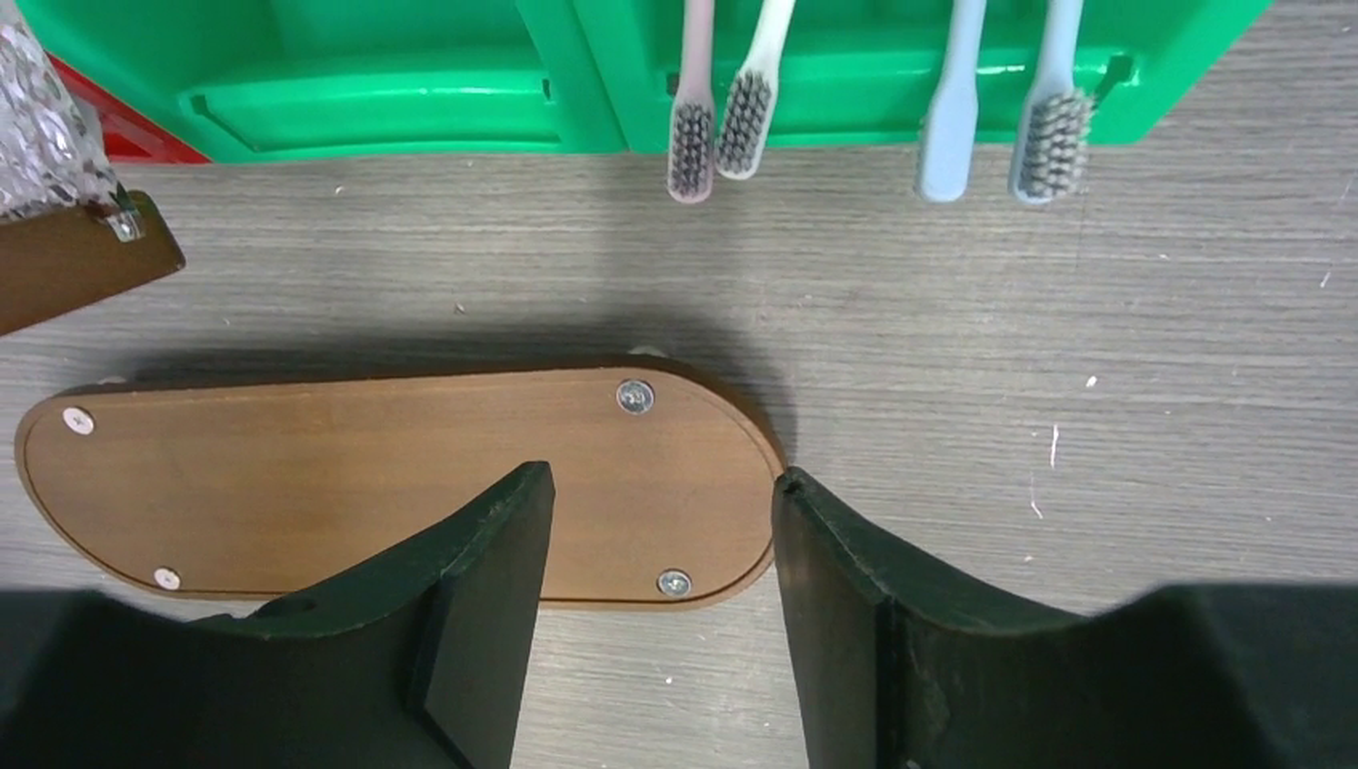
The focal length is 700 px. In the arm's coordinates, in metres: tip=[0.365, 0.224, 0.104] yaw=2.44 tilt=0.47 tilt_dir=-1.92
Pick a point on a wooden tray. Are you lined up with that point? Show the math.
Wooden tray: pixel (237, 487)
Spot straight below the gripper: (707, 333)
Gap right in the picture ≈ -0.176 m
Gap up in the picture ≈ -0.065 m
Picture right, in the arm's axes = (cos(yaw), sin(yaw)) = (cos(2.44), sin(2.44)) = (-0.764, 0.645)
Picture up, in the arm's axes = (-sin(yaw), cos(yaw)) = (-0.645, -0.764)
Move = gap right × picture right + gap up × picture up = -0.176 × (-0.764, 0.645) + (-0.065) × (-0.645, -0.764) = (0.176, -0.064) m
Target = tip + move = (0.365, 0.224) + (0.176, -0.064) = (0.541, 0.160) m
Length of the move = √(0.176² + (-0.064)²) = 0.187 m
Lined up (within 0.02 m)? 0.187 ≥ 0.02, so no
